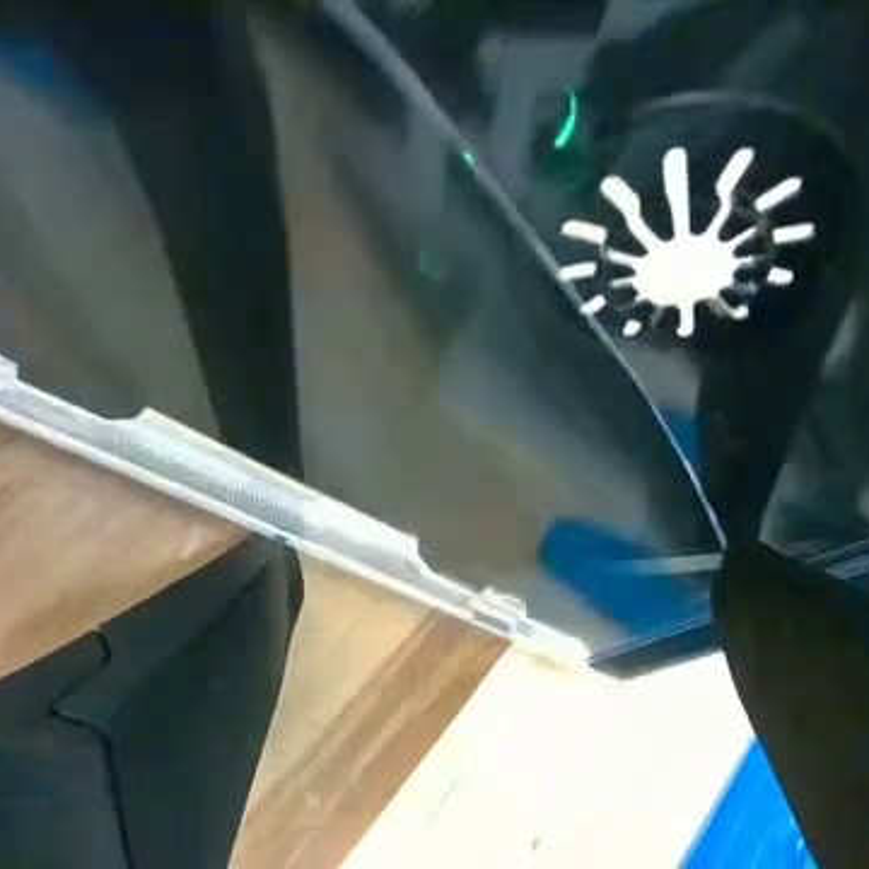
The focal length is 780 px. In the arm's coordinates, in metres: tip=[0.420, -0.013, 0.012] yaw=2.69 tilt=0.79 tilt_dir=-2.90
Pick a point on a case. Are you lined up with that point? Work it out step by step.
Case: pixel (83, 201)
Where the gripper would land if lowered vertically: (485, 575)
Gap right in the picture ≈ -0.059 m
Gap up in the picture ≈ 0.041 m
Picture right, in the arm's axes = (cos(yaw), sin(yaw)) = (cos(2.69), sin(2.69)) = (-0.900, 0.436)
Picture up, in the arm's axes = (-sin(yaw), cos(yaw)) = (-0.436, -0.900)
Move = gap right × picture right + gap up × picture up = -0.059 × (-0.900, 0.436) + 0.041 × (-0.436, -0.900) = (0.035, -0.063) m
Target = tip + move = (0.420, -0.013) + (0.035, -0.063) = (0.455, -0.076) m
Distance to move = √(0.035² + (-0.063)²) = 0.072 m
Lined up (within 0.02 m)? 0.072 ≥ 0.02, so no
